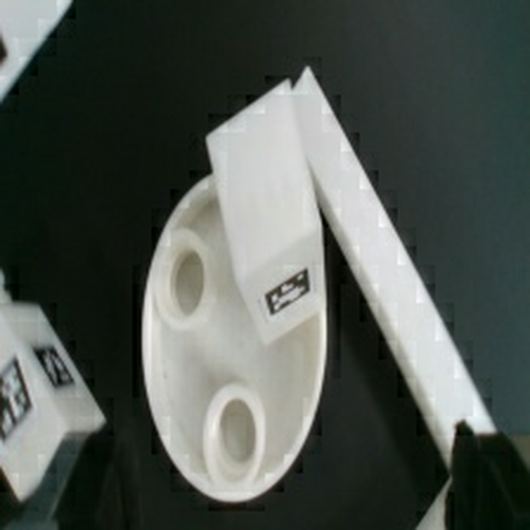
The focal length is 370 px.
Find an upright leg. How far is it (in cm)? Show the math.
Pixel: (266, 190)
Endpoints: (223, 223), (316, 204)
Span in the image = √((316 − 223)² + (223 − 204)²) = 95 px
Real span ≈ 3.6 cm
Distance from the camera = focal length × real span / span in the image = 370 × 3.6 / 95 = 14.0 cm
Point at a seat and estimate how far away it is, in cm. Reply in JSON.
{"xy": [178, 356], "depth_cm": 22.3}
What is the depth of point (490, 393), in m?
0.219
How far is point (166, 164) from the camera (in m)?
0.241
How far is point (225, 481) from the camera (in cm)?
19.9
